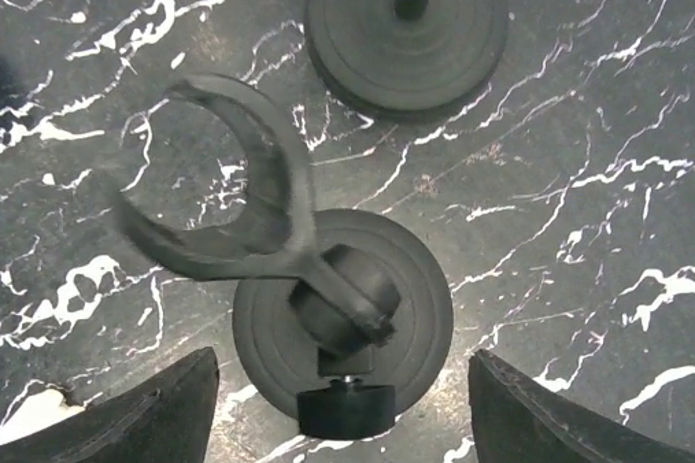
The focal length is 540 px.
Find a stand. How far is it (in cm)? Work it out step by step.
Pixel: (405, 32)
Opposite edges: (307, 39), (505, 39)
Size in the image = 505 - 307 = 198 px
Actual size ≈ 10.4 cm
Depth = focal length · actual size / size in the image = 540 · 10.4 / 198 = 28.4 cm
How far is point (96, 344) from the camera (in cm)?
28.8
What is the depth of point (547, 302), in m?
0.293
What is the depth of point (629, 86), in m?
0.297
